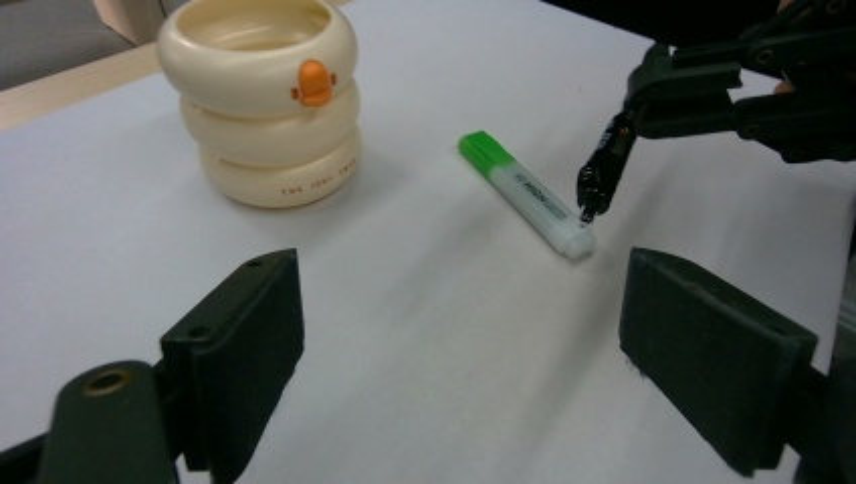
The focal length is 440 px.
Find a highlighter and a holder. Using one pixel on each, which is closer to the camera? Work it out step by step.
Highlighter: at (525, 192), depth: about 28.0 cm
Holder: at (255, 95), depth: about 20.9 cm
Comparison: 20.9 < 28.0
Closer: holder
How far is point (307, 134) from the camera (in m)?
0.24
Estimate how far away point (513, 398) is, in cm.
20.5
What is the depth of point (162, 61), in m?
0.21
